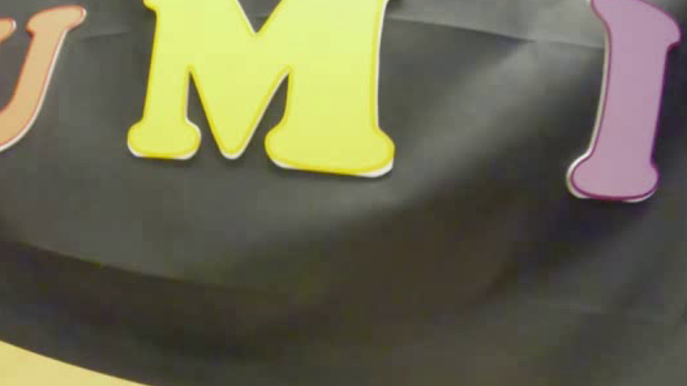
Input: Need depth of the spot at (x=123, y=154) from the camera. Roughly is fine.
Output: around 49 centimeters
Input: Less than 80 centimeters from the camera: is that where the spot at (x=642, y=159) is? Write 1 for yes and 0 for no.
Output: 1
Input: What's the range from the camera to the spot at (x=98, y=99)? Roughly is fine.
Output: around 50 centimeters
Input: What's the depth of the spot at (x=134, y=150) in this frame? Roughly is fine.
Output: around 49 centimeters
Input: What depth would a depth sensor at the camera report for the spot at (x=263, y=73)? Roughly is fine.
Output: around 48 centimeters
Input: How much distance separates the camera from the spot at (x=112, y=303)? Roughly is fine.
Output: around 50 centimeters
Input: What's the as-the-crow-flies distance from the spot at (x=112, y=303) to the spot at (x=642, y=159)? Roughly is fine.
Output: around 74 centimeters
